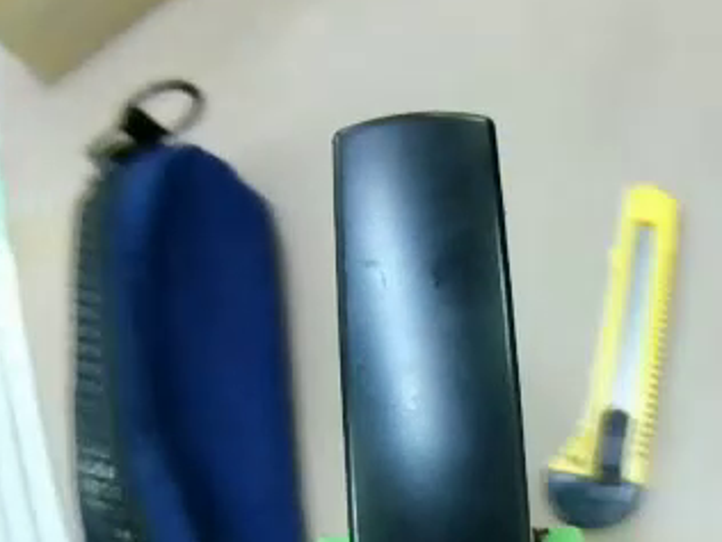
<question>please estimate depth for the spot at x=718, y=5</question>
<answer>0.380m</answer>
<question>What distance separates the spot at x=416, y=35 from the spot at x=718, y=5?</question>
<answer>0.158m</answer>
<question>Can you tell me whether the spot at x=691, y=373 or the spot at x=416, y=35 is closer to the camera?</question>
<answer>the spot at x=691, y=373</answer>
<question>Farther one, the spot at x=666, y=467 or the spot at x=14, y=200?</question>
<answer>the spot at x=14, y=200</answer>
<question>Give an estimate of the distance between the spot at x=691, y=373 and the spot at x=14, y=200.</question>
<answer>0.417m</answer>
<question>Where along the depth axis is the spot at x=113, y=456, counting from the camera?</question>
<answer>0.298m</answer>
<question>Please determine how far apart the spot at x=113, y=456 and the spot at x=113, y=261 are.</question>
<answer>0.081m</answer>
